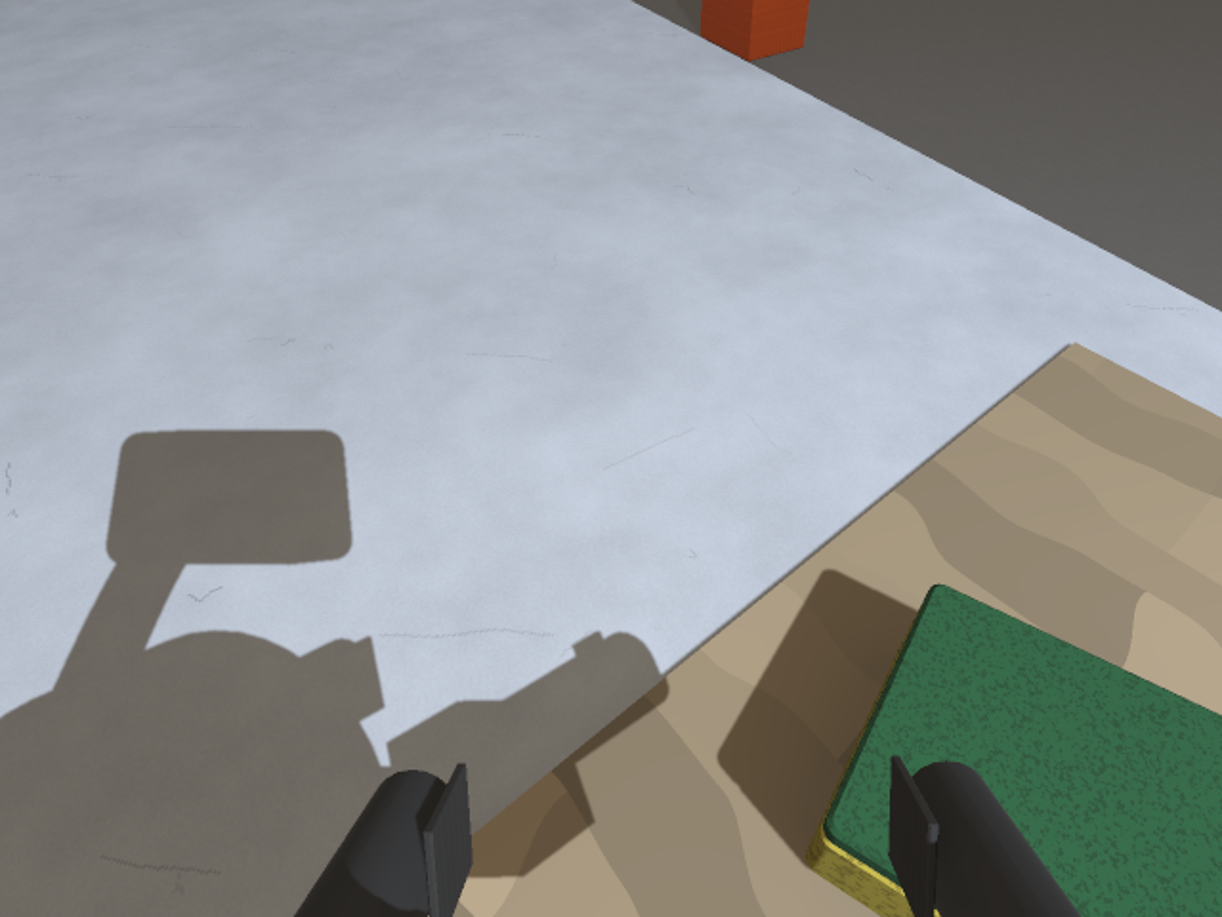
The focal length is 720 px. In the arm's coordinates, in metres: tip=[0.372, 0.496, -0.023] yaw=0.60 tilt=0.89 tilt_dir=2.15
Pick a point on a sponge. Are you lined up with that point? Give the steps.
Sponge: at (1121, 788)
Spot straight below the gripper: (674, 908)
Error right in the picture ≈ 0.083 m
Error up in the picture ≈ 0.013 m
Picture right, in the arm's axes = (cos(yaw), sin(yaw)) = (cos(0.60), sin(0.60)) = (0.825, 0.565)
Picture up, in the arm's axes = (-sin(yaw), cos(yaw)) = (-0.565, 0.825)
Move = error right × picture right + error up × picture up = 0.083 × (0.825, 0.565) + 0.013 × (-0.565, 0.825) = (0.061, 0.058) m
Target = tip + move = (0.372, 0.496) + (0.061, 0.058) = (0.433, 0.554) m
Length of the move = √(0.061² + 0.058²) = 0.084 m
Lined up (within 0.02 m)? 0.084 ≥ 0.02, so no
